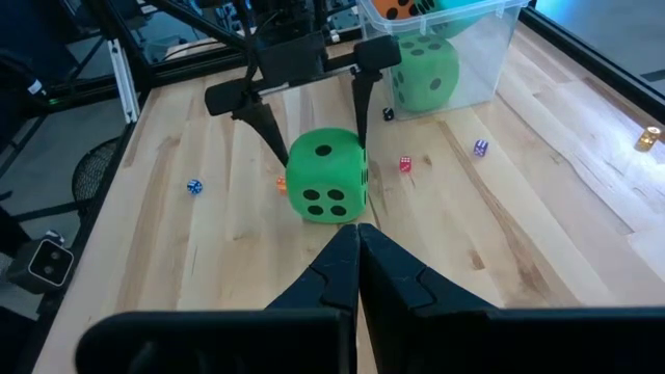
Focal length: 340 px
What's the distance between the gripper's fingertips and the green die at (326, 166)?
0.23 m
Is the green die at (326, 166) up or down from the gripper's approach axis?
down
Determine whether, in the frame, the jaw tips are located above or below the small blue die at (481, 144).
below
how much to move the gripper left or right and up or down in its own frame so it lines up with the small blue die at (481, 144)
right 0.17 m, then down 0.04 m
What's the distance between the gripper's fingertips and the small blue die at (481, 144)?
0.35 m
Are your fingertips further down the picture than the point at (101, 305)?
no
